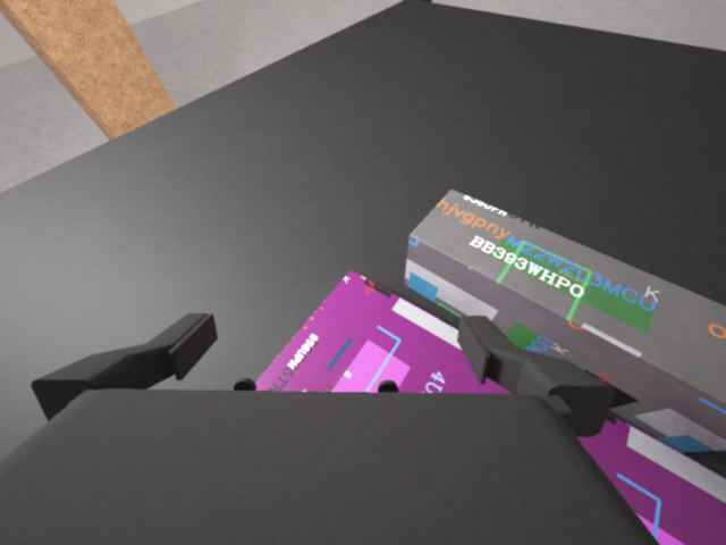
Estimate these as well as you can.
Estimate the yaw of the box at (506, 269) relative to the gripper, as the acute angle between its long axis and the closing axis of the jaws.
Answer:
Approximately 38 degrees.
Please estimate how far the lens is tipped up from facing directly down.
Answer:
Approximately 34 degrees.
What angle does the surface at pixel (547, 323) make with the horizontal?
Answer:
Approximately 90 degrees.
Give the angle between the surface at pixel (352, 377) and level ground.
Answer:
Approximately 0 degrees.
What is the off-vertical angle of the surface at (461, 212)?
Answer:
Approximately 90 degrees.
